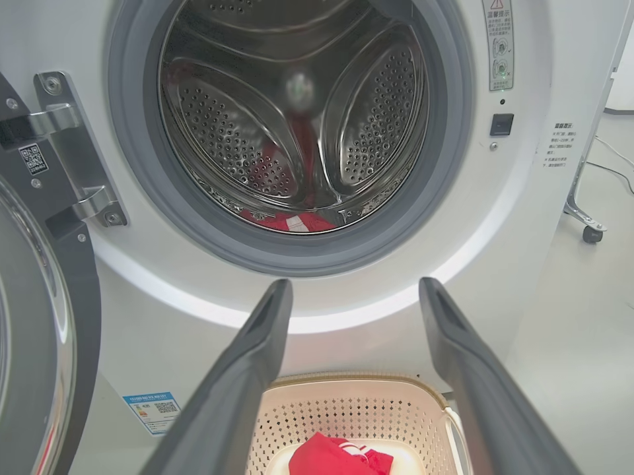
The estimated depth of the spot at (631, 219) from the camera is 90.8 cm.
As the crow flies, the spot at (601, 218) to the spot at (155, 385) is 124.4 cm.
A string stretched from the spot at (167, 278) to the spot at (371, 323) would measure 22.9 cm.
